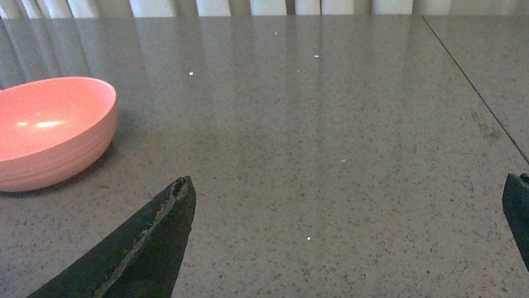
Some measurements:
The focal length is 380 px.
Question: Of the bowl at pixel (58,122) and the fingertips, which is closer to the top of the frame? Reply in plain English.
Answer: The bowl at pixel (58,122) is nearer the top of the frame than the fingertips.

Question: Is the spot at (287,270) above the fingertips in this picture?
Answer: No.

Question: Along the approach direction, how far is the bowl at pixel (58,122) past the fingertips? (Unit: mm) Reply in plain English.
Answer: Looking down the gripper's axis, the fingertips are behind the bowl at pixel (58,122) by 246mm.

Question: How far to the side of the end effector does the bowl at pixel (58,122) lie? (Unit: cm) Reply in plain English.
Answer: The left/right displacement of the bowl at pixel (58,122) relative to the tool tip is 26.2cm to the left.

